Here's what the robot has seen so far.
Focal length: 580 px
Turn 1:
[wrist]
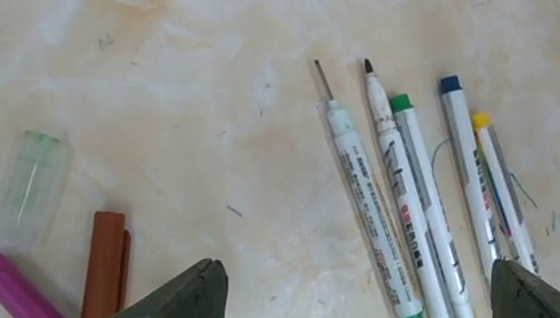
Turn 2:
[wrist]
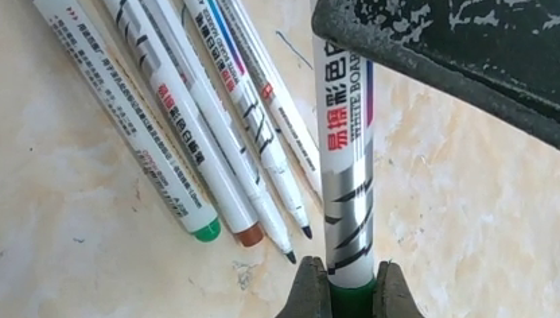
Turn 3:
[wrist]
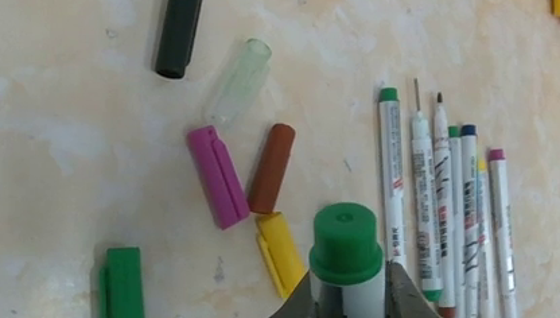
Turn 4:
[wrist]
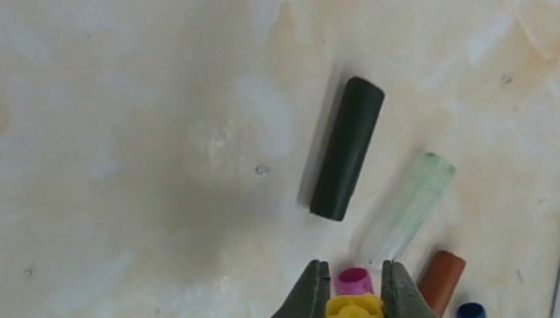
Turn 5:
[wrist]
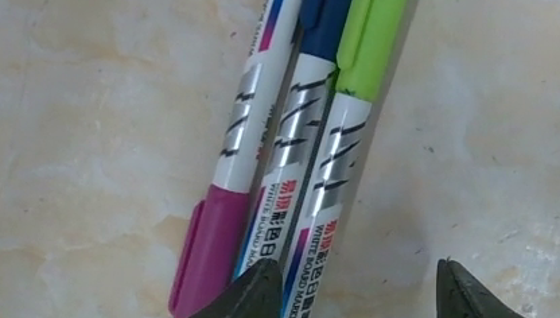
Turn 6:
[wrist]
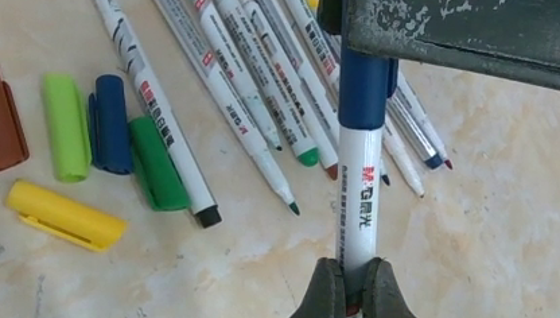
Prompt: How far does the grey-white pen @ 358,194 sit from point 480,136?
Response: approximately 275 millimeters

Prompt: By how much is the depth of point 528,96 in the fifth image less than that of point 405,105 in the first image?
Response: 117 millimeters

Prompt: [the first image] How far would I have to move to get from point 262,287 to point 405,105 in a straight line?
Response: approximately 105 millimeters

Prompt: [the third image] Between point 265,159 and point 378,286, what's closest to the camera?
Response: point 378,286

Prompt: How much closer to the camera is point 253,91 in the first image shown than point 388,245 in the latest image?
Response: 54 millimeters

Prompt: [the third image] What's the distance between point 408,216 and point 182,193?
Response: approximately 144 millimeters

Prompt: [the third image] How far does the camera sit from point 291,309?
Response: approximately 107 millimeters

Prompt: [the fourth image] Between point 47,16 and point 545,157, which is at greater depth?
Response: point 545,157

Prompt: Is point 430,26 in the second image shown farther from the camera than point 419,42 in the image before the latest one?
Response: no

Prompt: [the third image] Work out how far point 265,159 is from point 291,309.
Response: approximately 148 millimeters

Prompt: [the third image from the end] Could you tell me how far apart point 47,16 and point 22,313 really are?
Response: approximately 70 millimeters

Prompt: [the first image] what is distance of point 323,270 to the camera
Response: approximately 254 millimeters

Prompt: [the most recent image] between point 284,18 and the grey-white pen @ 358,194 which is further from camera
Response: point 284,18

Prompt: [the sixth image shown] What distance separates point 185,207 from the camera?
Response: approximately 252 millimeters

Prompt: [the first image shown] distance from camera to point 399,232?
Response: approximately 266 millimeters

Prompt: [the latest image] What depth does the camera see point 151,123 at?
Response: approximately 255 millimeters

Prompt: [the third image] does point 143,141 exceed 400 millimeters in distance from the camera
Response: no

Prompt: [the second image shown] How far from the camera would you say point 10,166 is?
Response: approximately 177 millimeters

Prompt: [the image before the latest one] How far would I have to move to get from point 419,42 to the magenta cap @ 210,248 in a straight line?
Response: approximately 77 millimeters

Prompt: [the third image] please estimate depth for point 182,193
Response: approximately 232 millimeters

